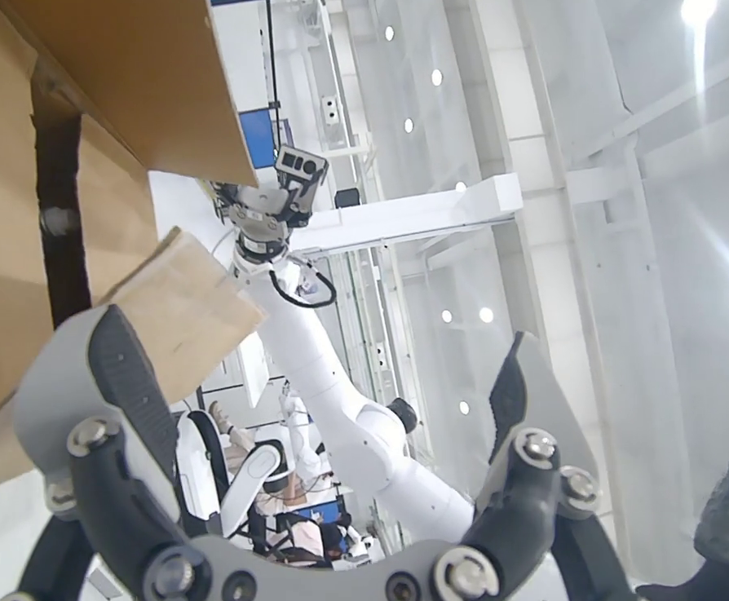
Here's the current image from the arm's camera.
Hey, which is nearer the camera, the spot at (264, 235) or the spot at (661, 170)?

the spot at (264, 235)

Estimate the camera's range to the spot at (402, 267).

7.28 metres

Depth estimate for the spot at (632, 295), please.

4.84 metres

Please determine how far apart the spot at (570, 183) and the spot at (632, 295) are.

1.52 metres

Distance, the spot at (264, 235) to the spot at (543, 77)?

5.59 metres

Depth estimate for the spot at (570, 183), please.

4.78 metres

How far back from the lens is the spot at (400, 114)?

6.67 metres

